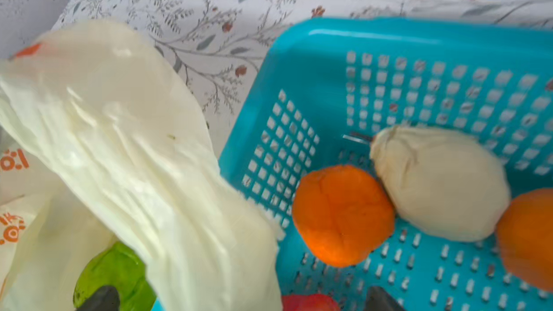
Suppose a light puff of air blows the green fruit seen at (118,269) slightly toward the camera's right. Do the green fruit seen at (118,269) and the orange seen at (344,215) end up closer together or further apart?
Closer together
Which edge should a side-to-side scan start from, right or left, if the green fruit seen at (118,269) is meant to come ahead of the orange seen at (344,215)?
Left
